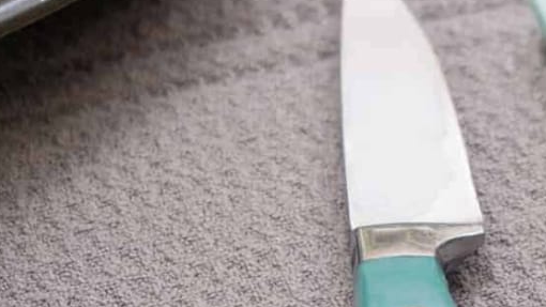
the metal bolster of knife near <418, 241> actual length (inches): 1
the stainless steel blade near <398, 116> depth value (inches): 19
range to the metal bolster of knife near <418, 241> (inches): 18
